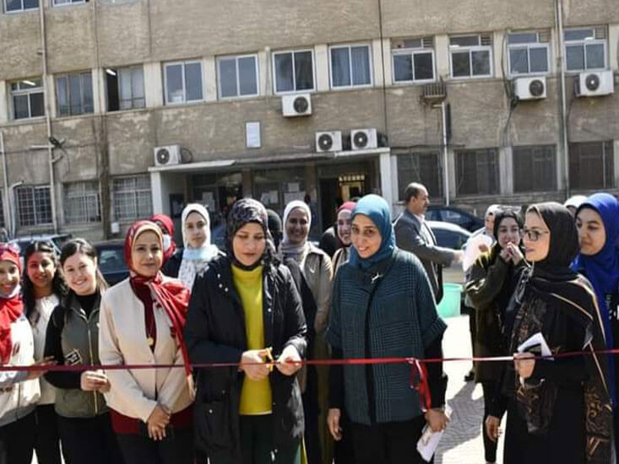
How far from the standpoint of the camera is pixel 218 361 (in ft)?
9.33

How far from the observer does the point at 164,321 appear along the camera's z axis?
125 inches

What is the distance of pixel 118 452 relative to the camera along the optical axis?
11.4ft

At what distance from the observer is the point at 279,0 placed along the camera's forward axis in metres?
19.0

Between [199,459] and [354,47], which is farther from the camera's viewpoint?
[354,47]

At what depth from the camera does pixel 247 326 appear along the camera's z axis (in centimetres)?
298

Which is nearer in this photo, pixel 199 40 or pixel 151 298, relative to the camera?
pixel 151 298

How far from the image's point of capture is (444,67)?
18927mm

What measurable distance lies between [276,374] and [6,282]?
1.89 meters

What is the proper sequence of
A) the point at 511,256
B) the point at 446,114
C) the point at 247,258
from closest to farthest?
the point at 247,258, the point at 511,256, the point at 446,114

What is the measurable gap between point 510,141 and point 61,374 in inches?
708

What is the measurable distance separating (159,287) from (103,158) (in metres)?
18.6

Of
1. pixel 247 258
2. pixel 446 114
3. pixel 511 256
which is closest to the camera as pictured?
pixel 247 258

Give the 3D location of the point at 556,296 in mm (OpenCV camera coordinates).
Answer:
(1190, 311, 2776)

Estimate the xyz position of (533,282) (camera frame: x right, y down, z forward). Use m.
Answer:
(1.13, 0.25, 2.91)

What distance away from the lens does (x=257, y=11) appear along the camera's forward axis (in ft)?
62.9

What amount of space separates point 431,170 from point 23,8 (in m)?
15.8

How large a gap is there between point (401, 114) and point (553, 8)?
590 centimetres

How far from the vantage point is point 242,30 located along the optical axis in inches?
758

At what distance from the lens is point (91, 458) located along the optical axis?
3403 mm

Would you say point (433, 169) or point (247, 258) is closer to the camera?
point (247, 258)

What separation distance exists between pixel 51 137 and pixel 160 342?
19714 millimetres

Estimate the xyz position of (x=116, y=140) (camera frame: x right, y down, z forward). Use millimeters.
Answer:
(-6778, -3212, 20256)
